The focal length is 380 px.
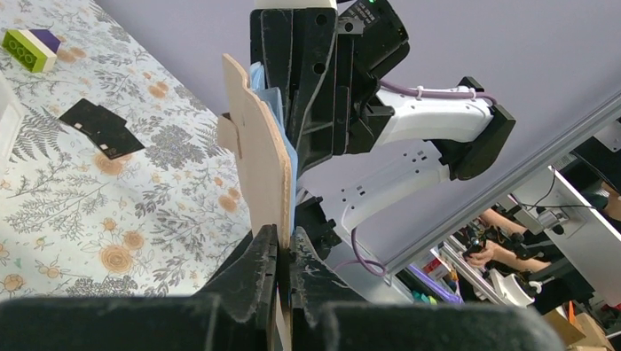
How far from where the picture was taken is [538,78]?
75.8cm

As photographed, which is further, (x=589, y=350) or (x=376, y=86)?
(x=589, y=350)

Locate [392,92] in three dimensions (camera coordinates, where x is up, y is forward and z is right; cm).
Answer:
(9.5, 44.7, 9.3)

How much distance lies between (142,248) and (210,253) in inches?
4.41

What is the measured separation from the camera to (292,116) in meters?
0.235

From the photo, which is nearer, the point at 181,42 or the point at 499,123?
the point at 499,123

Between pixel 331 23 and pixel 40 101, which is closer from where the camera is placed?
pixel 331 23

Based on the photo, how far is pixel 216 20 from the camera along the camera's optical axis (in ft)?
2.832

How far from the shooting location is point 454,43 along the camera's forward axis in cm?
77.1

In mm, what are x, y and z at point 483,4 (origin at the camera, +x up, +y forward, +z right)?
(320, 739, 324)

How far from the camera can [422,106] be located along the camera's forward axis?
45.3 cm

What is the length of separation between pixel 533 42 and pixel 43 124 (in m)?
0.851

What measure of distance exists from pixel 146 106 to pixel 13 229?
0.388 meters

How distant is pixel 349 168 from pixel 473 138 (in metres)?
0.407

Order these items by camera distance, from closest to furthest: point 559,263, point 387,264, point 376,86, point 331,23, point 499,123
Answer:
1. point 331,23
2. point 376,86
3. point 499,123
4. point 387,264
5. point 559,263

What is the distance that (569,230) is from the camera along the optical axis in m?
0.997

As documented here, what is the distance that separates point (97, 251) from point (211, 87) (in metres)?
0.557

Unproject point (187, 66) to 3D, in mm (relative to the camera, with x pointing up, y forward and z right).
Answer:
(267, 916, -301)

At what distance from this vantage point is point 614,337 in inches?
165.47

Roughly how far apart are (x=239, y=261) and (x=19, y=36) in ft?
2.285

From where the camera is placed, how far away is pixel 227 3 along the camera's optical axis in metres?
0.846

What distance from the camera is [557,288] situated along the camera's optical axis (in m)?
1.334

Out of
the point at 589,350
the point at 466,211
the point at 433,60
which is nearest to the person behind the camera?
the point at 433,60
